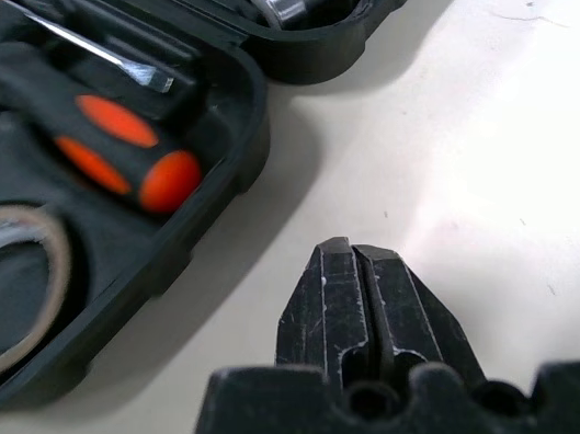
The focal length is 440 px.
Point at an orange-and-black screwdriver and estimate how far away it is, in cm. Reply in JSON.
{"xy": [121, 150], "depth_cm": 13.6}
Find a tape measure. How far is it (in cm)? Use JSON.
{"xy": [9, 225], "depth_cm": 12.9}
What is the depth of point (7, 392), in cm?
10.3
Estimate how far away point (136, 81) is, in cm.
15.7
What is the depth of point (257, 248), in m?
0.143
